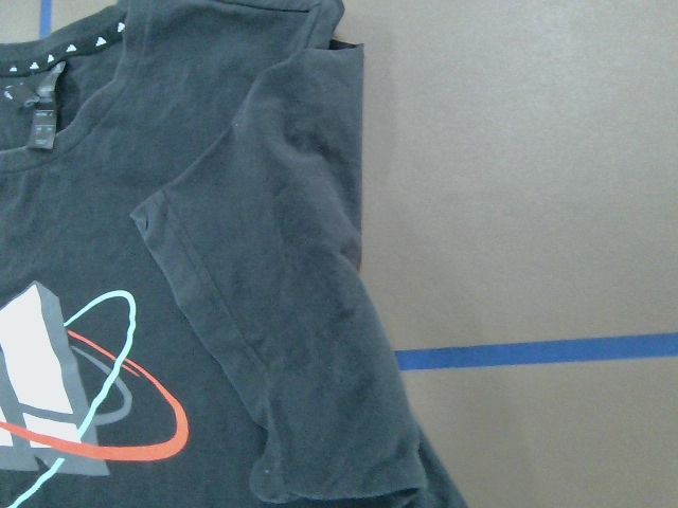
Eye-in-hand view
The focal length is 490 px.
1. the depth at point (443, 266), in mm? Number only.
241
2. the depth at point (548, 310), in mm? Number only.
224
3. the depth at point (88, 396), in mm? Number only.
286
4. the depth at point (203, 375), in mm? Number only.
266
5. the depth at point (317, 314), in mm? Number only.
220
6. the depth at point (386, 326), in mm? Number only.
245
